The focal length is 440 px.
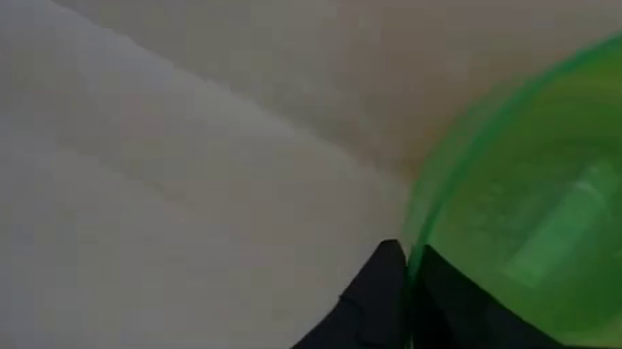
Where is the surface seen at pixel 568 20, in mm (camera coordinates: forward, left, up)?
(111, -69, 41)

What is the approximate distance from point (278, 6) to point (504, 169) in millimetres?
79

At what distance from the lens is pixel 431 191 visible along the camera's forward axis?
12.7cm

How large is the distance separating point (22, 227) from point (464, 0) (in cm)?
15.3

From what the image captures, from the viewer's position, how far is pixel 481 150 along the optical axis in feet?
0.394

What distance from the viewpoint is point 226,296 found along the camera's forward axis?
0.147 metres

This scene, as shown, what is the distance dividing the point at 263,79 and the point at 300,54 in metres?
0.013

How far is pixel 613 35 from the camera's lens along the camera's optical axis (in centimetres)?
10.8

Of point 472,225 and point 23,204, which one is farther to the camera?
point 23,204

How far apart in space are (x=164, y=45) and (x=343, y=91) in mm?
53

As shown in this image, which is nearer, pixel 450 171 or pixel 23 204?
pixel 450 171

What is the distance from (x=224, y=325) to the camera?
0.150 meters

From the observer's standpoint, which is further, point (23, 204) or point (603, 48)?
point (23, 204)

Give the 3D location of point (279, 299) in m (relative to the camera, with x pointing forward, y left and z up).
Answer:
(0.144, 0.010, -0.041)

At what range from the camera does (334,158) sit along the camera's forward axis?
0.130m

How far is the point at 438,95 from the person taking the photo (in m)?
0.121

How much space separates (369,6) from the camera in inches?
4.69
